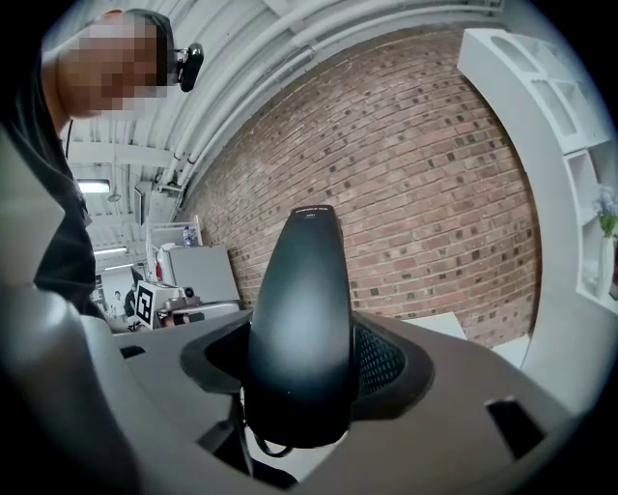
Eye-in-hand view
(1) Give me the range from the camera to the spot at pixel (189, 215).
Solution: 193 centimetres
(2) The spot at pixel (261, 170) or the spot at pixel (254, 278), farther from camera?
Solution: The spot at pixel (254, 278)
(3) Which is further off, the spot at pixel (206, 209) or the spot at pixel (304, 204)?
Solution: The spot at pixel (206, 209)
